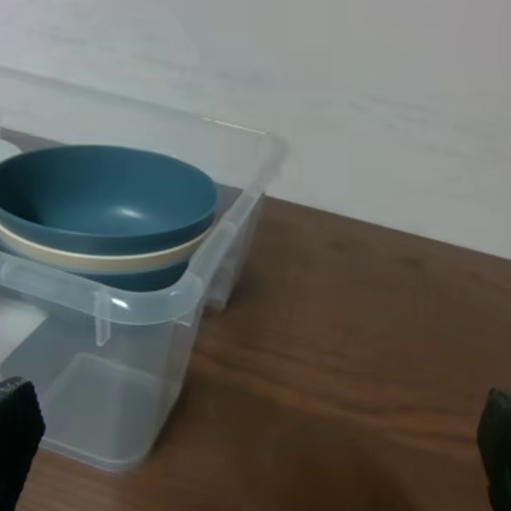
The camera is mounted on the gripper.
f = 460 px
Relative to the gripper, the blue bowl near <91, 199> is on the left.
Measured along the approach axis, the fingertips are short of the blue bowl near <91, 199> by 320 millimeters.
